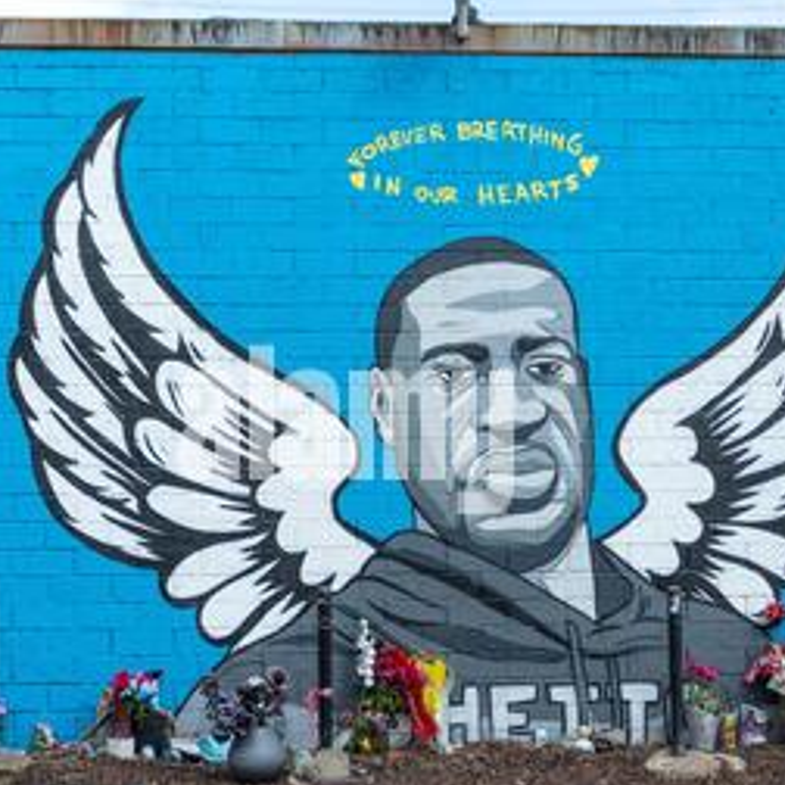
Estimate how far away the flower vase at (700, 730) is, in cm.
769.9
